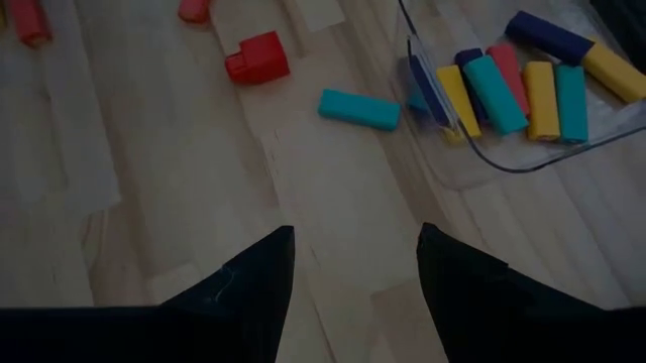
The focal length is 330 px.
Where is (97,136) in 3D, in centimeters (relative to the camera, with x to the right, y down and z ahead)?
(-23.1, -4.6, 32.6)

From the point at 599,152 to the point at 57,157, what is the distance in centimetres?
52.9

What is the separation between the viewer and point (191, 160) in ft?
1.042

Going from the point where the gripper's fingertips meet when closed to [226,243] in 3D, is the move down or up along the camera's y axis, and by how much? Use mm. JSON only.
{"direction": "down", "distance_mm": 37}

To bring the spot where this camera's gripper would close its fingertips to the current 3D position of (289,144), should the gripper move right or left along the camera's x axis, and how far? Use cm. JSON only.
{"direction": "left", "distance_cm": 4.7}

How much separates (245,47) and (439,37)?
200mm

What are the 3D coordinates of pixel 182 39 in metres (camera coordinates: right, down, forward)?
(-0.155, -0.154, 0.349)

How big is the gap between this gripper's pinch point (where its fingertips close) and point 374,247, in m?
0.193

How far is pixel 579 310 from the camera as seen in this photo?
0.056 m

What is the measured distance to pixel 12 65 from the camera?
1.139 ft

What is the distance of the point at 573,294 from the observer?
281mm

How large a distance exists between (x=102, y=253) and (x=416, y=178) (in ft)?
0.983

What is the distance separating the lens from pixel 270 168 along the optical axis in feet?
1.030

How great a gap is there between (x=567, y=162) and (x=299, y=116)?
0.858ft

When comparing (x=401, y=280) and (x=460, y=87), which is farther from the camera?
(x=460, y=87)

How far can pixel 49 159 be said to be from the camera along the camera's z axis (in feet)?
1.055

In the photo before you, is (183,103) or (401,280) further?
(183,103)

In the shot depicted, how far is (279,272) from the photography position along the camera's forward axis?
0.085 meters

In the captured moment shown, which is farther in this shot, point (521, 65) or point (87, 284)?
point (521, 65)

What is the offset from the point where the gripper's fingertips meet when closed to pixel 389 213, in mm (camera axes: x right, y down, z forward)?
(47, 10, 192)

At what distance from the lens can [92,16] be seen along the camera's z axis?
0.359 m

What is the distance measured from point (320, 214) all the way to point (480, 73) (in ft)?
0.639

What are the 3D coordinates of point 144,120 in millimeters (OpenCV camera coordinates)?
(-184, -63, 329)

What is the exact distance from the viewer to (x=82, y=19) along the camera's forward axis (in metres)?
0.358

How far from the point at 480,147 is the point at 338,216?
0.152 m
